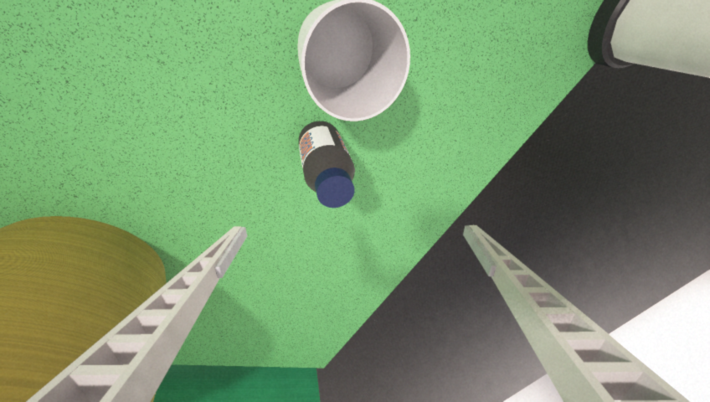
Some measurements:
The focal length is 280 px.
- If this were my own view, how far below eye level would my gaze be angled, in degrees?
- approximately 52 deg
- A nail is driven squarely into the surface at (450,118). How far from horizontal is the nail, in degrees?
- approximately 90 deg
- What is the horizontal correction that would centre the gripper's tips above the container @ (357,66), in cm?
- approximately 5.5 centimeters
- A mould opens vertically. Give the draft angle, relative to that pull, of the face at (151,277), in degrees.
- approximately 14 deg
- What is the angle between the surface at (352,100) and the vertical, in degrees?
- approximately 2 deg
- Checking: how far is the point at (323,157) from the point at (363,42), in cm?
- approximately 10.9 centimeters
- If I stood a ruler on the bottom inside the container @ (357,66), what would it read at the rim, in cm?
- approximately 7.4 centimeters
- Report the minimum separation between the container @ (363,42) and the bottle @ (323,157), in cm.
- approximately 3.0 centimeters
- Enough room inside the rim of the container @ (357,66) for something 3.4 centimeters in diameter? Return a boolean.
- true
